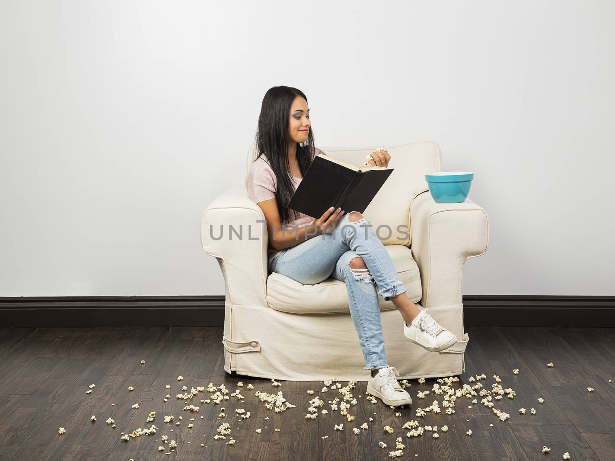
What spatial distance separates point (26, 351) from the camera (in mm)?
2551

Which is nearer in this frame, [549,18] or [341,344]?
[341,344]

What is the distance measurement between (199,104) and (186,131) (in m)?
0.14

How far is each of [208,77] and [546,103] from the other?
1.56 m

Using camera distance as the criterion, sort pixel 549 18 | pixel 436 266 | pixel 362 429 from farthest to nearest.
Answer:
pixel 549 18 > pixel 436 266 > pixel 362 429

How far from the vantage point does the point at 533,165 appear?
2800 mm

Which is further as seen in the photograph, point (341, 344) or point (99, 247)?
point (99, 247)

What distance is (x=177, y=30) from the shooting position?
2731 millimetres

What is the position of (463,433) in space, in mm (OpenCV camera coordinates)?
(470, 611, 1803)

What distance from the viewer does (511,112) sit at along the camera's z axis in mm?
2765

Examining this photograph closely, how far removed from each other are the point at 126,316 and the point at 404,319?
1467 millimetres

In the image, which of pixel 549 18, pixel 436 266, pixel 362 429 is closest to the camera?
pixel 362 429

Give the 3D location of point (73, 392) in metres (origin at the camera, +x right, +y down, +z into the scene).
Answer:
(-0.83, 0.57, 2.13)

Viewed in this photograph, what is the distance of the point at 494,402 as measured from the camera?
201 cm

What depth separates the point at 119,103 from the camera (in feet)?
9.12

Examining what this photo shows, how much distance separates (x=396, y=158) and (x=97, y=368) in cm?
150

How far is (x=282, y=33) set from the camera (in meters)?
2.72

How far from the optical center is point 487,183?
111 inches

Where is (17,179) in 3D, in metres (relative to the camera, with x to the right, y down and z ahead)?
(-1.38, -0.24, 2.84)

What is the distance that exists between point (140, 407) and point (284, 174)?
963mm

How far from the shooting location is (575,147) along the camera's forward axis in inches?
109

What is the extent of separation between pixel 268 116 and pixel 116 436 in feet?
4.01

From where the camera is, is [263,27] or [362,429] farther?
[263,27]
